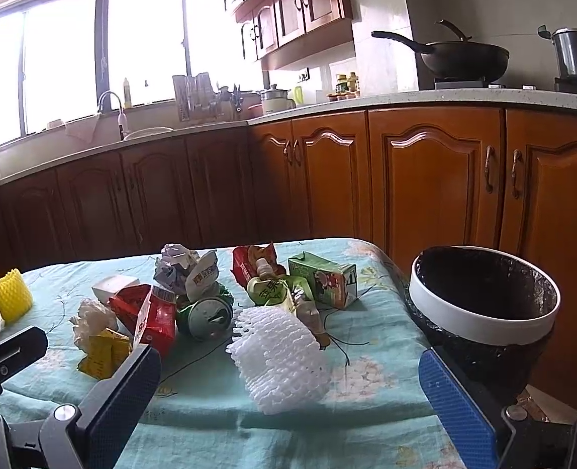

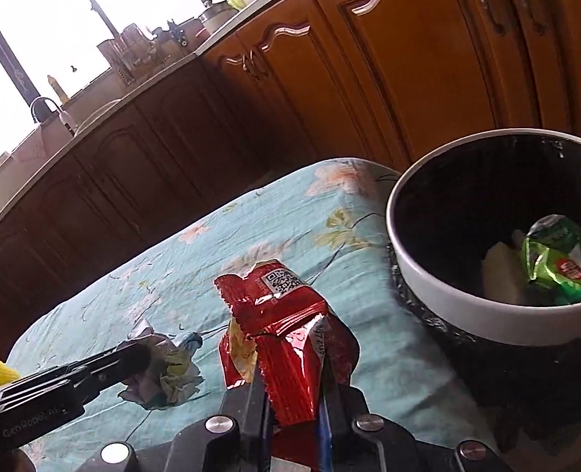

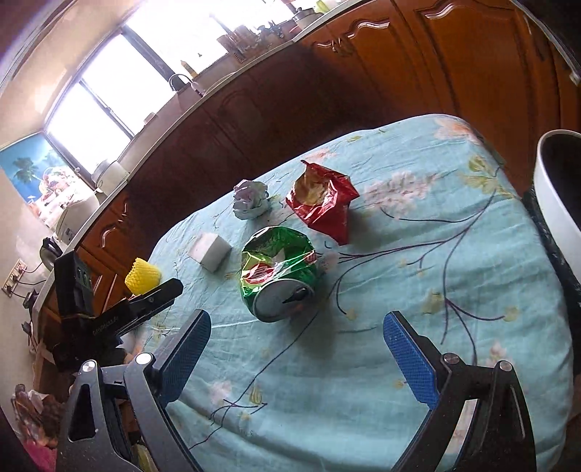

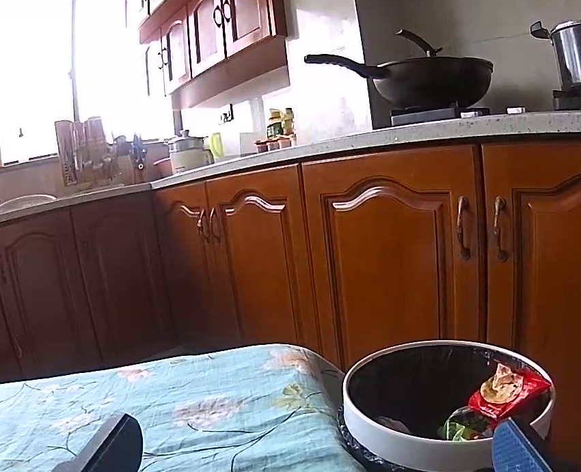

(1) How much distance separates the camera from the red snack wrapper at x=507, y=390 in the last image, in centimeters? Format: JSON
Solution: {"value_cm": 33.5}
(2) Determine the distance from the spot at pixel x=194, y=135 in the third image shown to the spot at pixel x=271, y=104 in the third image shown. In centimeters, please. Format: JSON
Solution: {"value_cm": 51.6}
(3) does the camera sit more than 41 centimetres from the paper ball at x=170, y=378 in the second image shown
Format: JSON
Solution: {"value": false}
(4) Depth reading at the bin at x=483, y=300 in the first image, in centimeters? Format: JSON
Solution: {"value_cm": 39.8}
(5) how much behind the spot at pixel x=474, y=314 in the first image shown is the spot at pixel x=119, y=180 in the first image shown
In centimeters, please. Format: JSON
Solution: {"value_cm": 111.0}
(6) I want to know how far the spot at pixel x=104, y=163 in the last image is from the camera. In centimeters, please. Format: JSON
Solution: {"value_cm": 187.2}
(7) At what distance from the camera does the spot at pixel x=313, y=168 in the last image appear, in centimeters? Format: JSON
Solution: {"value_cm": 100.6}
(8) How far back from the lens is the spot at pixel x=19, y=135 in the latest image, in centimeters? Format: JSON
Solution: {"value_cm": 175.5}
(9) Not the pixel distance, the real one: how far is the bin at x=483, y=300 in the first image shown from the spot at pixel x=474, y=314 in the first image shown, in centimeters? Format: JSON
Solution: {"value_cm": 19.2}
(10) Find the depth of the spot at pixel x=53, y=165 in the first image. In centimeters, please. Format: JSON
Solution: {"value_cm": 115.7}
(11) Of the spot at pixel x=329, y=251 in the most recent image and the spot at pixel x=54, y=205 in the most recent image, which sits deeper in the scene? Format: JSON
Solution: {"value": "spot at pixel x=54, y=205 in the most recent image"}
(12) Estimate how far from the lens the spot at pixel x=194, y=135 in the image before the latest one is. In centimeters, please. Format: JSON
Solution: {"value_cm": 115.1}
